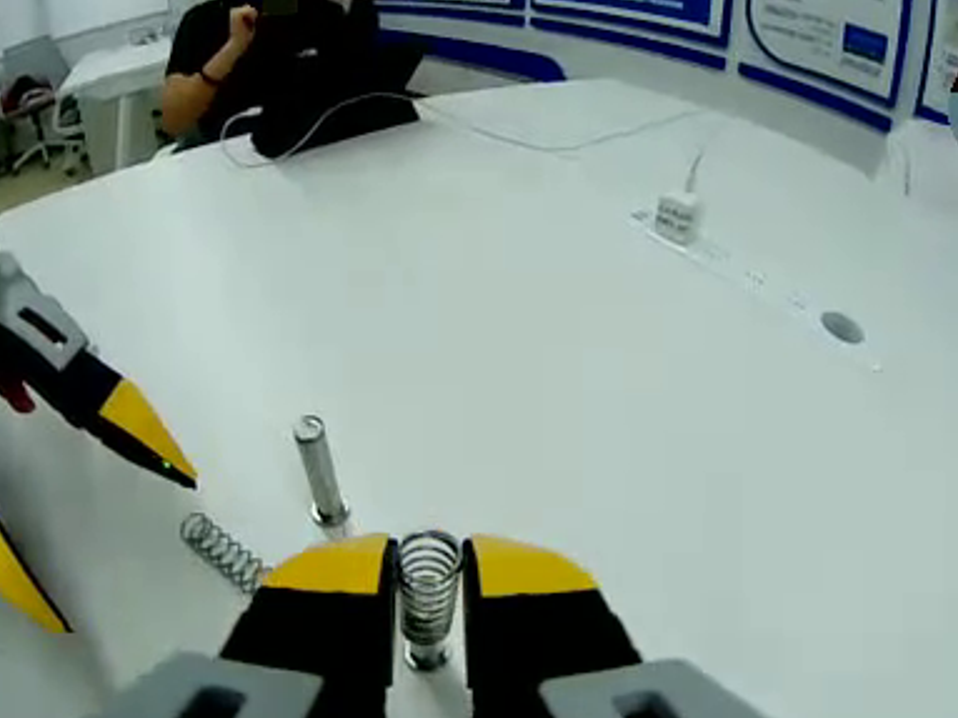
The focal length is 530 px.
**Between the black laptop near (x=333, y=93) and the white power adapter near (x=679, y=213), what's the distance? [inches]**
16.8 inches

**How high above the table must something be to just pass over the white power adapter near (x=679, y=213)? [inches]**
1.6 inches

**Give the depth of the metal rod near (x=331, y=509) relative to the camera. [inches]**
8.0 inches

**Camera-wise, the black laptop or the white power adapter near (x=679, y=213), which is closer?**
the white power adapter

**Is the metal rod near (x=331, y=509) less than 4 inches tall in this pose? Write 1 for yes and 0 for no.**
1

